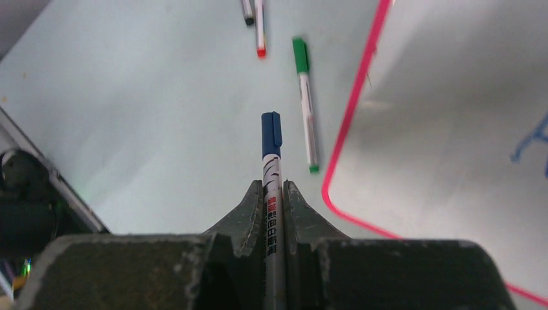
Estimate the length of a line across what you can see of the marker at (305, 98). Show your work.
Physical span ≈ 14.2 cm
Opposite edges: (298, 37), (315, 172)
Span in pixels = √((315 − 298)² + (172 − 37)²) = 136 px
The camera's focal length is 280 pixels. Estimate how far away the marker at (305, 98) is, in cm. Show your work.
Depth = focal length × physical span / span in pixels = 280 × 14.2 / 136 = 29.2 cm
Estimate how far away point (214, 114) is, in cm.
30.1
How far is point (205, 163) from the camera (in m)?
0.291
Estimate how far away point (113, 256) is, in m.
0.033
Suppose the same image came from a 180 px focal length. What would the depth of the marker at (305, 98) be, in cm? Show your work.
Depth = focal length × physical span / span in pixels = 180 × 14.2 / 136 = 18.8 cm
